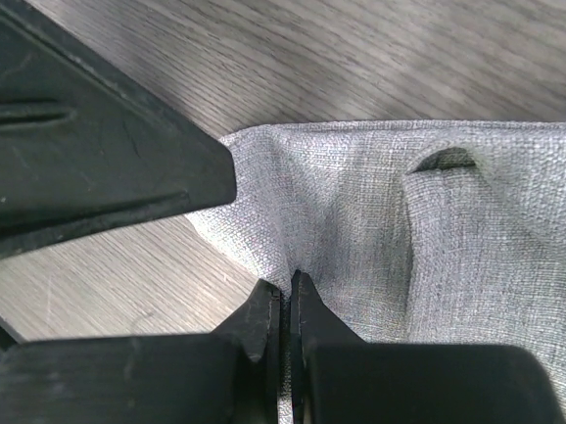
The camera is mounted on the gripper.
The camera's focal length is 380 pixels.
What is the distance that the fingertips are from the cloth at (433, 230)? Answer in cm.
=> 6 cm.
